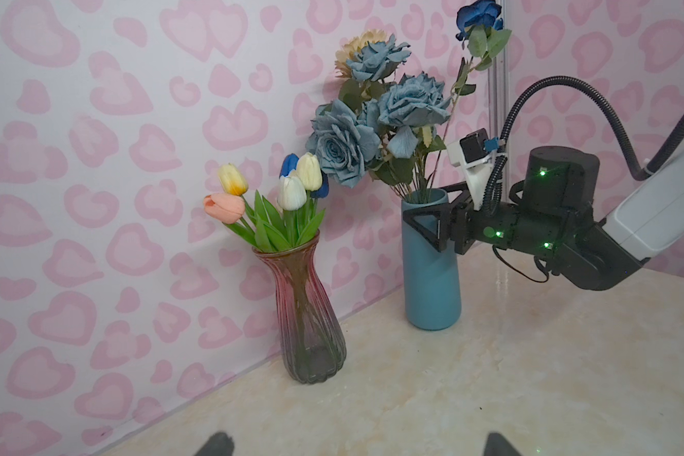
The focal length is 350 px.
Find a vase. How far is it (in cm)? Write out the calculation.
Location: (313, 343)
Edges: (288, 249), (322, 380)
Apparent span = √((322 - 288)² + (380 - 249)²) = 135 px
Real span ≈ 20.6 cm
Depth = focal length × real span / apparent span = 350 × 20.6 / 135 = 53.4 cm
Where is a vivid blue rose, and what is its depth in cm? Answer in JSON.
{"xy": [481, 14], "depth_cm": 43.0}
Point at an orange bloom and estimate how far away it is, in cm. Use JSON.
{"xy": [224, 206], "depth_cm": 40.9}
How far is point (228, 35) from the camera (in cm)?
51.3
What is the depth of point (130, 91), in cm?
46.4
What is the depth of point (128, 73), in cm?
46.0
